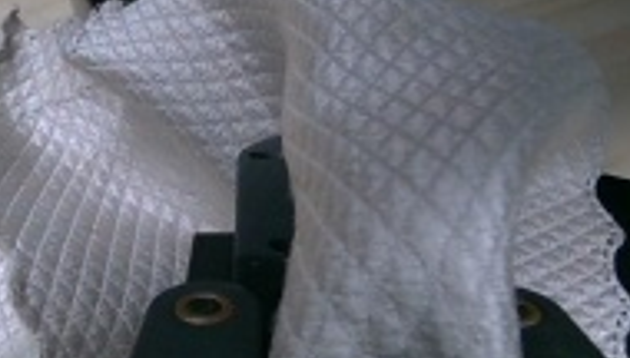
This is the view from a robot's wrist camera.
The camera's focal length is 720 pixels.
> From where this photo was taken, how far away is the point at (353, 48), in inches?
3.5
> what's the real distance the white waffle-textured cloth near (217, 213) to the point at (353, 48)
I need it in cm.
3.5
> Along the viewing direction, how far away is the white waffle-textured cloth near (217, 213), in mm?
109
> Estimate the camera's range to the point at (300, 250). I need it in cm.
7.7
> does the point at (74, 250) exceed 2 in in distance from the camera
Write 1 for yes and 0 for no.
1
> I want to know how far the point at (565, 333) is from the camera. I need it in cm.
7.8
